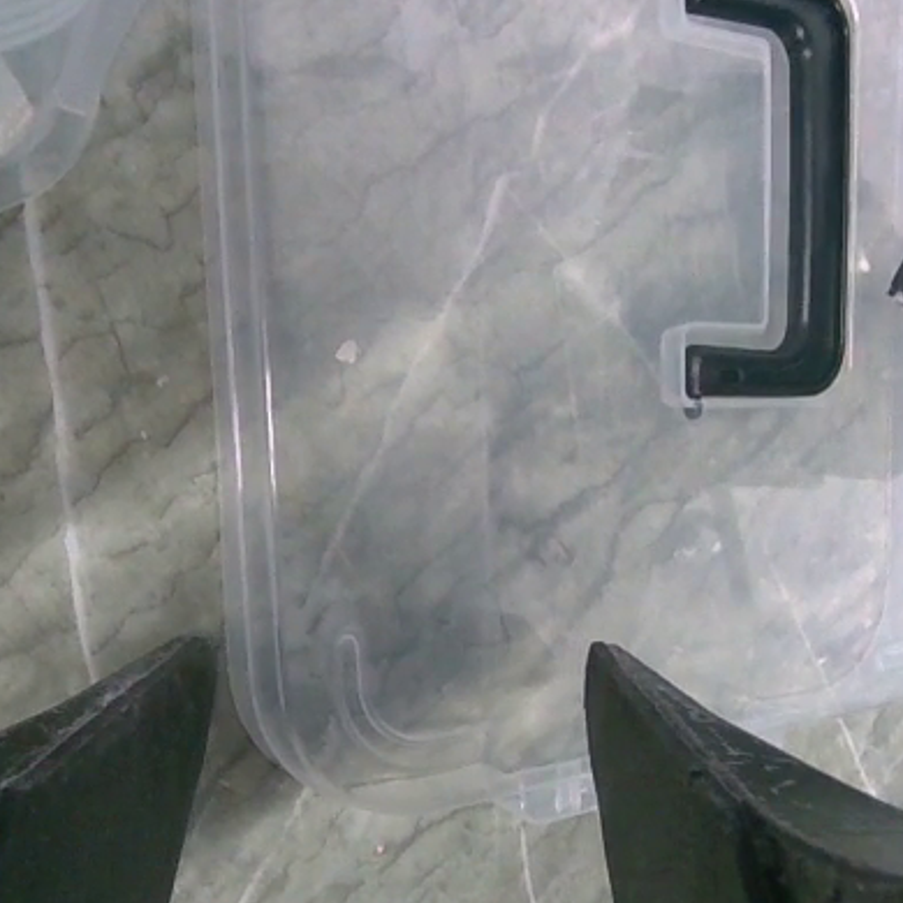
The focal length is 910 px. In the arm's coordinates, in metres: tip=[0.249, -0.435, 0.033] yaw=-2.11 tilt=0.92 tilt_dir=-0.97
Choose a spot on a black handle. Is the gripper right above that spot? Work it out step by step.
Black handle: at (804, 204)
Where the gripper would land: (384, 652)
Gap right in the image ≈ 0.079 m
Gap up in the image ≈ 0.086 m
Image right, in the arm's axes = (cos(yaw), sin(yaw)) = (cos(-2.11), sin(-2.11)) = (-0.513, -0.858)
Image up, in the arm's axes = (-sin(yaw), cos(yaw)) = (0.858, -0.513)
Move = gap right * image right + gap up * image up = 0.079 * (-0.513, -0.858) + 0.086 * (0.858, -0.513) = (0.033, -0.112) m
Goal = tip + move = (0.249, -0.435) + (0.033, -0.112) = (0.282, -0.547) m
Length of the move = sqrt(0.033^2 + (-0.112)^2) = 0.117 m
Lined up (within 0.02 m)? 0.117 >= 0.02, so no
